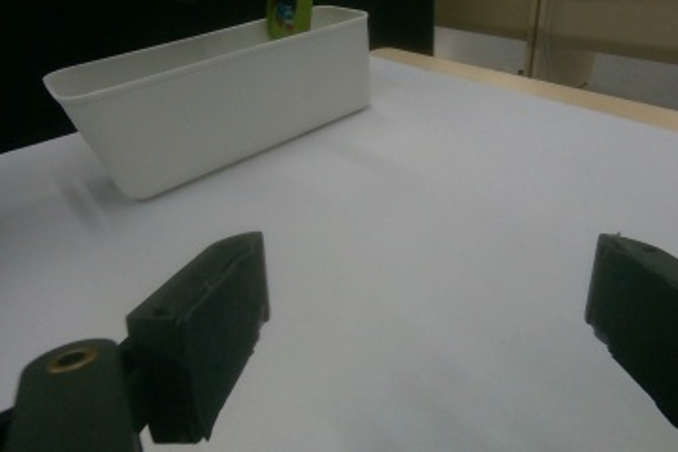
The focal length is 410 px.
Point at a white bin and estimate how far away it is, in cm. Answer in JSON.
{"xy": [179, 106], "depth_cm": 32.3}
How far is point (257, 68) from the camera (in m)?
0.35
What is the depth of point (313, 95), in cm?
39.6
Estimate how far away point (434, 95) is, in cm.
47.3
